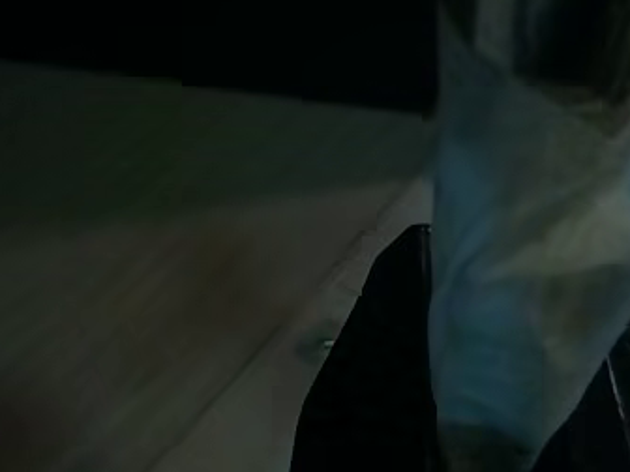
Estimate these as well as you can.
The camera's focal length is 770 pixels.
Find the depth of the spot at pixel (4, 362). Answer in millimetres.
890 millimetres from the camera.
Find the real distance, not the image one, between the spot at pixel (64, 394) and the spot at pixel (4, 362). Answer in millimetres.
Straight line: 78 millimetres.
Using depth, how far is the spot at pixel (327, 186) from the spot at pixel (107, 178) in millimetres?
About 264 millimetres.
Distance of the spot at pixel (107, 178) from the lens in millimetres?
Its depth is about 946 millimetres.
In this picture, how far from the camera is the spot at pixel (242, 100) in millimetres?
Roughly 983 millimetres from the viewpoint.
Say the depth of the spot at pixel (327, 186). Answer in millimetres.
Somewhere near 886 millimetres.
Guess how far the spot at pixel (15, 345) is from the lens. Answer in millimetres.
Maybe 891 millimetres.
